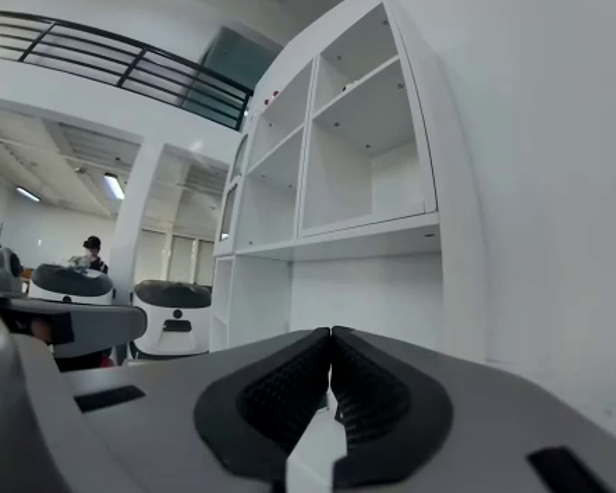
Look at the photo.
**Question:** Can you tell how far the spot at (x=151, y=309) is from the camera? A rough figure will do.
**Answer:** Roughly 109cm from the viewpoint.

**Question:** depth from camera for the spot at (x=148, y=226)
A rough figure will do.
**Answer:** The depth is 548cm.

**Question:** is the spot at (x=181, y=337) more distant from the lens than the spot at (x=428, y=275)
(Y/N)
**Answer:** Y.

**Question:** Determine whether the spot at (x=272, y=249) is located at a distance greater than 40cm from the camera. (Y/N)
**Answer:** Y.

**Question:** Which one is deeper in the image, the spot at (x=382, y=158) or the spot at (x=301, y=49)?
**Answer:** The spot at (x=301, y=49) is the more distant one.

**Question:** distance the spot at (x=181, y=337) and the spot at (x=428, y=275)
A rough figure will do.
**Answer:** The distance is about 137cm.

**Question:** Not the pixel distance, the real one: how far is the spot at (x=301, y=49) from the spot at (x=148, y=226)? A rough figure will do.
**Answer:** Best guess: 621cm.

